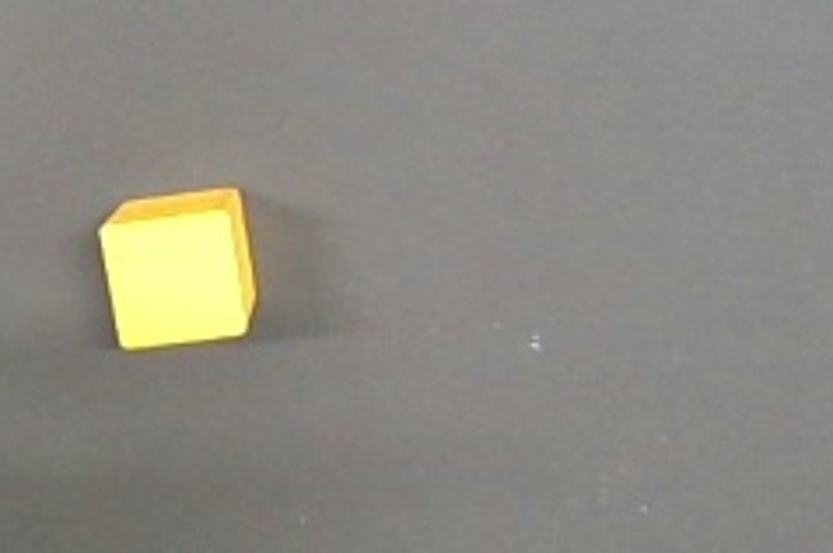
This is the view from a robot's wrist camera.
Question: how far away is the block from the camera in this shot
Roughly is fine.
Answer: 52cm

Question: Across, is the block bigger than 2.6cm? Yes or no?
Answer: yes

